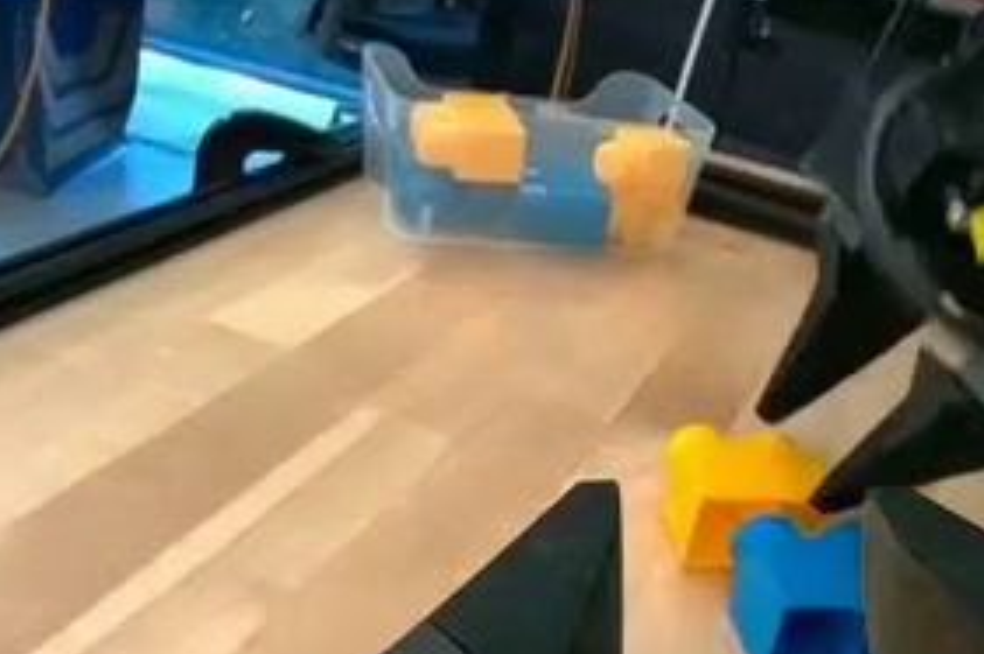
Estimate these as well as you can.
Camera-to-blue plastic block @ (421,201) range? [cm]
About 62.7 cm from the camera.

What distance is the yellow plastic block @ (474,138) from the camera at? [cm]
Estimated at 61.8 cm.

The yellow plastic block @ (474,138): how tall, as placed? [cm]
Its top is 7.5 cm up.

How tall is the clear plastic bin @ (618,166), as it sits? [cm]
I'd say 7.3 cm.

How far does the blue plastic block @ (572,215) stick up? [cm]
I'd say 3.4 cm.

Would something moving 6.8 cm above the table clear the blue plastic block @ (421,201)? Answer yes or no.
Yes.

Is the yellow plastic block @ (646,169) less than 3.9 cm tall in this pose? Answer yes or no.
No.

